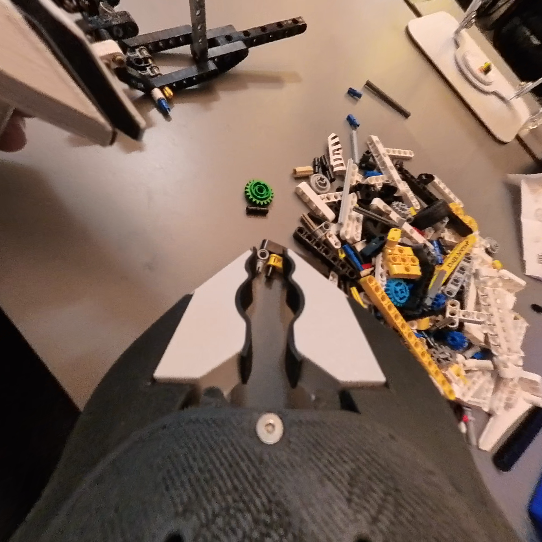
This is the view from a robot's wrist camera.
The vector from point (484, 388) to the green gear @ (258, 190) has a length of 0.24 m.
Measured in 3D, the distance from point (389, 350) to the black beam assembly @ (199, 58) is 0.23 m.
In camera coordinates, point (389, 350) has a depth of 0.07 m.
Seen from the camera, of point (518, 57) and the black beam assembly @ (199, 58) the further one is point (518, 57).
The vector from point (518, 57) to point (526, 444) has a length of 2.10 m.
The estimated depth of the green gear @ (258, 190) from the camera is 0.17 m.
